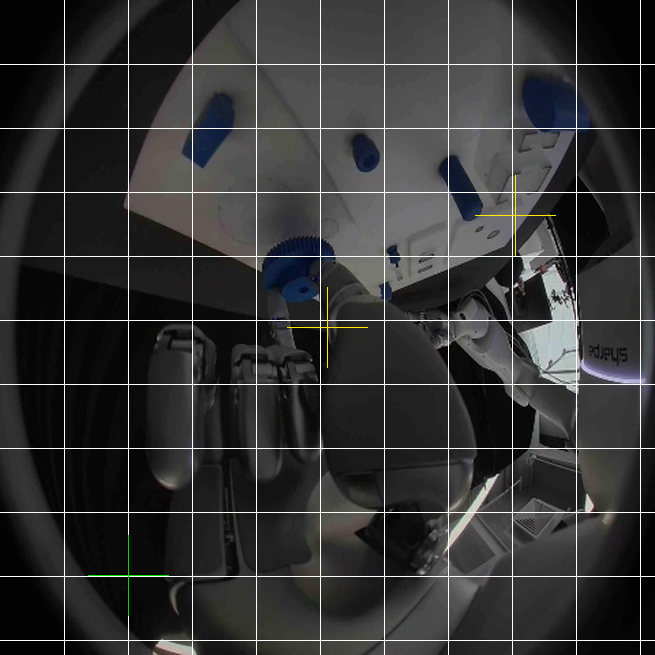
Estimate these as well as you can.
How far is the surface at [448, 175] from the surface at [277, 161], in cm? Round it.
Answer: 11
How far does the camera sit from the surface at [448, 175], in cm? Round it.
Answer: 9
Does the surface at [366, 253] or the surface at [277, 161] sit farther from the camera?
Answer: surface at [366, 253]
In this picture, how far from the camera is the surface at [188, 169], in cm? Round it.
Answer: 8
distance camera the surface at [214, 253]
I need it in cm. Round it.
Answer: 15
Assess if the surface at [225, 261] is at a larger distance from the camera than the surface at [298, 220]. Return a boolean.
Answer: True
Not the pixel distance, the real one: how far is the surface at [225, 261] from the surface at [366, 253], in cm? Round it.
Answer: 16
